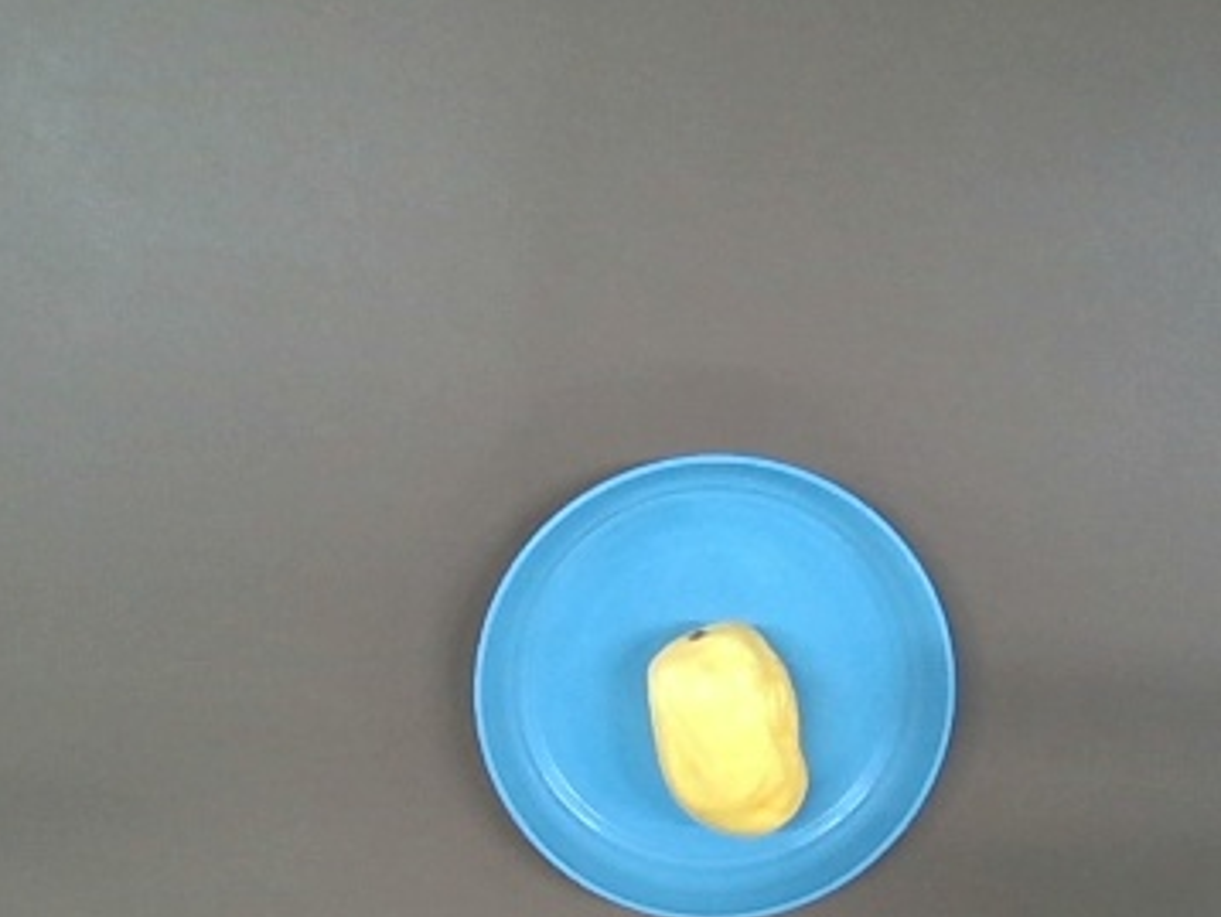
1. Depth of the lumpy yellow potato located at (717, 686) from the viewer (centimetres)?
51.8 cm
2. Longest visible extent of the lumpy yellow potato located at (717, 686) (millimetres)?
84 mm
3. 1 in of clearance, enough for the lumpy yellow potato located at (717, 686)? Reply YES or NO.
NO
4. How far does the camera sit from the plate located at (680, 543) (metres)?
0.545 m
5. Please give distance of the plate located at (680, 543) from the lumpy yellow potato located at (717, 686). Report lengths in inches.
2.6 in
